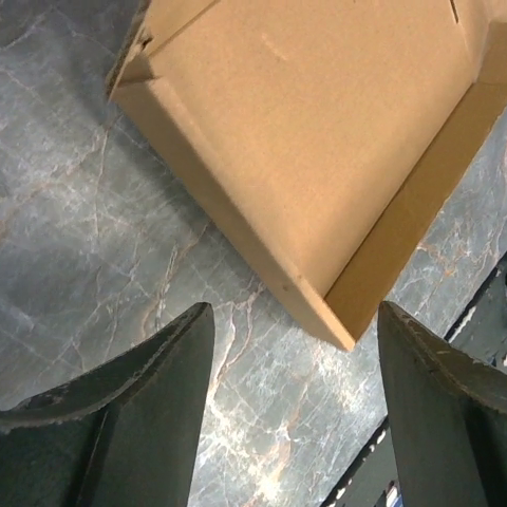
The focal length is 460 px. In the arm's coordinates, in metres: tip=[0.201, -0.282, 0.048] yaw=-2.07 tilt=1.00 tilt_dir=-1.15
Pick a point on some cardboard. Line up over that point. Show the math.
Cardboard: pixel (316, 106)
Spot straight below the gripper: (222, 291)
Gap right in the picture ≈ 0.050 m
Gap up in the picture ≈ 0.075 m
Picture right, in the arm's axes = (cos(yaw), sin(yaw)) = (cos(-2.07), sin(-2.07)) = (-0.479, -0.878)
Picture up, in the arm's axes = (-sin(yaw), cos(yaw)) = (0.878, -0.479)
Move = gap right × picture right + gap up × picture up = 0.050 × (-0.479, -0.878) + 0.075 × (0.878, -0.479) = (0.042, -0.080) m
Goal = tip + move = (0.201, -0.282) + (0.042, -0.080) = (0.243, -0.362) m
Distance to move = √(0.042² + (-0.080)²) = 0.090 m
Lined up already (within 0.02 m)? 0.090 ≥ 0.02, so no
